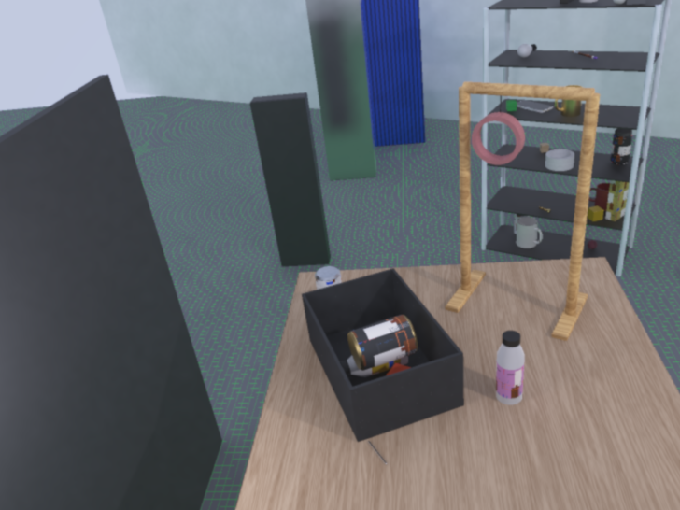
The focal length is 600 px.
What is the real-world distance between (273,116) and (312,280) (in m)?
1.101

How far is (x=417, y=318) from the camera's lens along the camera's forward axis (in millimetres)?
1162

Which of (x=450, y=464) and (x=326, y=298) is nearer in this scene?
(x=450, y=464)

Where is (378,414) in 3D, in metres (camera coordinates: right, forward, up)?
(0.065, 0.994, -0.265)

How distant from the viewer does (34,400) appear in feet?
3.245

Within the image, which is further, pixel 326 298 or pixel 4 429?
pixel 326 298

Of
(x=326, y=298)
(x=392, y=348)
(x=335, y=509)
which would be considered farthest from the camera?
(x=326, y=298)

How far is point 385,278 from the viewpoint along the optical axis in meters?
1.241

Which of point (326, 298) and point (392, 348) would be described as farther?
point (326, 298)

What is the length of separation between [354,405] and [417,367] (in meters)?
0.119

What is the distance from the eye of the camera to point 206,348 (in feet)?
7.455

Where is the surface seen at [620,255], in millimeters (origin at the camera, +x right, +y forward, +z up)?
(1090, 2318, -2)

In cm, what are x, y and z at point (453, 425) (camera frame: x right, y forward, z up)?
(19.4, 101.7, -29.1)

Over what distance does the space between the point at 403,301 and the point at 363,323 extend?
0.375ft

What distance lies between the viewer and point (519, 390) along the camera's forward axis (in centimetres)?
103.0

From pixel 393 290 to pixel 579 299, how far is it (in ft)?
1.282

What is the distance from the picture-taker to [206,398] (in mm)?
1755

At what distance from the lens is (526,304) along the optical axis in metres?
1.279

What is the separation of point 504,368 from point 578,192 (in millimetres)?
347

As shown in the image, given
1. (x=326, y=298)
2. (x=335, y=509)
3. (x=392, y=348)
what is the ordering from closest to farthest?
(x=335, y=509) < (x=392, y=348) < (x=326, y=298)

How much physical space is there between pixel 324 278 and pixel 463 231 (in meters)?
0.309

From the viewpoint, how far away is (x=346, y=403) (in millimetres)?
1023

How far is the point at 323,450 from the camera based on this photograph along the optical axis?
3.290 ft
